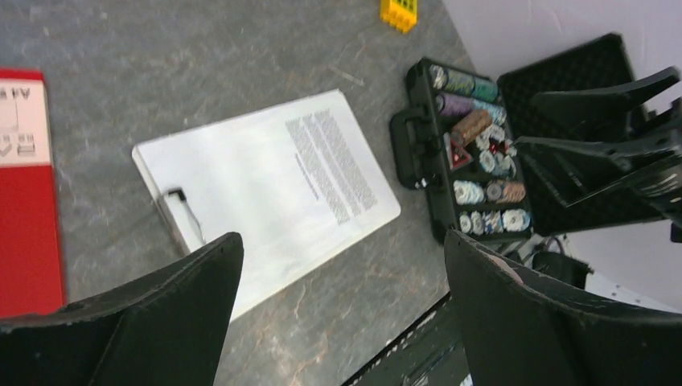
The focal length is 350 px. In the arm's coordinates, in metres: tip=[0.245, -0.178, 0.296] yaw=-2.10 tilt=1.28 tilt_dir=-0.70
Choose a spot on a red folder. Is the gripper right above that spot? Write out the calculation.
Red folder: at (31, 283)
Where the gripper would land: (214, 287)
Gap right in the image ≈ -0.150 m
Gap up in the image ≈ -0.004 m
Image right, in the arm's axes = (cos(yaw), sin(yaw)) = (cos(-2.10), sin(-2.10)) = (-0.505, -0.863)
Image up, in the arm's axes = (-sin(yaw), cos(yaw)) = (0.863, -0.505)
Move = gap right · image right + gap up · image up = -0.150 · (-0.505, -0.863) + (-0.004) · (0.863, -0.505) = (0.072, 0.131) m
New position = tip + move = (0.245, -0.178) + (0.072, 0.131) = (0.317, -0.047) m
Distance to move = √(0.072² + 0.131²) = 0.149 m
Lined up (within 0.02 m)? 0.149 ≥ 0.02, so no
